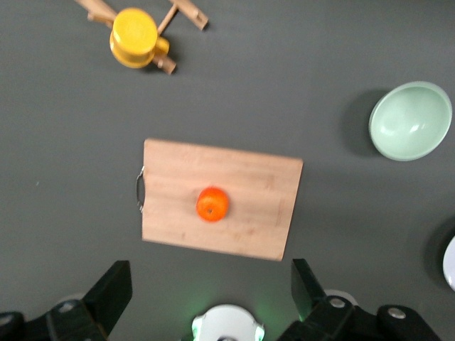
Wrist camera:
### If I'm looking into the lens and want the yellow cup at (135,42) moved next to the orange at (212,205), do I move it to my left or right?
left

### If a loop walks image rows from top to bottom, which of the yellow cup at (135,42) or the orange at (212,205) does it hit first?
the yellow cup

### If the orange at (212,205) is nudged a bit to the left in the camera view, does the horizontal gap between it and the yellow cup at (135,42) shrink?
yes

